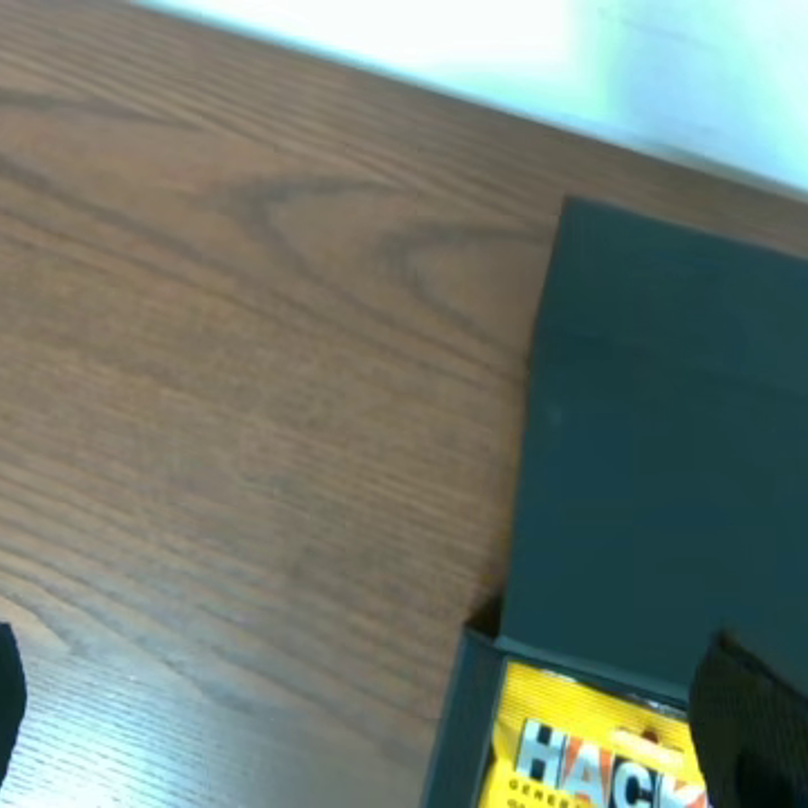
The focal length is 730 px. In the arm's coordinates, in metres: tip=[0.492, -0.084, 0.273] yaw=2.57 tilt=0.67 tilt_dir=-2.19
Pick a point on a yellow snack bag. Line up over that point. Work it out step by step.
Yellow snack bag: at (593, 750)
Spot straight below the gripper: (325, 588)
Error right in the picture: about 0.105 m
Error up in the picture: about -0.057 m
Picture right, in the arm's axes = (cos(yaw), sin(yaw)) = (cos(2.57), sin(2.57)) = (-0.841, 0.541)
Picture up, in the arm's axes = (-sin(yaw), cos(yaw)) = (-0.541, -0.841)
Move = error right * picture right + error up * picture up = 0.105 * (-0.841, 0.541) + (-0.057) * (-0.541, -0.841) = (-0.057, 0.105) m
New position = tip + move = (0.492, -0.084) + (-0.057, 0.105) = (0.435, 0.021) m
Distance to move = sqrt((-0.057)^2 + 0.105^2) = 0.119 m
Already lined up (within 0.02 m)? 0.119 >= 0.02, so no
